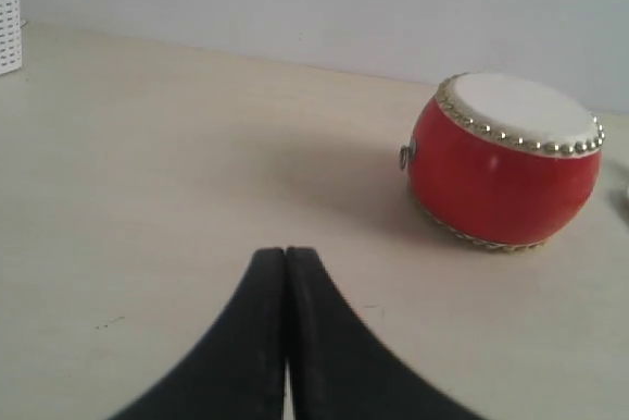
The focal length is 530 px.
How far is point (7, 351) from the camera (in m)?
0.298
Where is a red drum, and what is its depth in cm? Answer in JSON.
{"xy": [500, 158], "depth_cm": 37.3}
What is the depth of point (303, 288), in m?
0.095
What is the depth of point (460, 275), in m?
0.393
